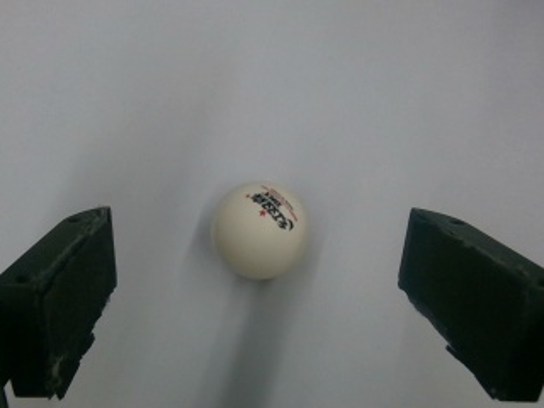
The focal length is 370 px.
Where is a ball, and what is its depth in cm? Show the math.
Location: (259, 230)
Endpoints: (226, 196), (293, 264)
Span in the image = √((293 - 226)² + (264 - 196)²) = 95 px
Actual span ≈ 3.8 cm
Distance from the camera = focal length · actual span / span in the image = 370 · 3.8 / 95 = 14.8 cm
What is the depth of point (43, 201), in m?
0.202
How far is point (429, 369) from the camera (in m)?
0.156
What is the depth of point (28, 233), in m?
0.197
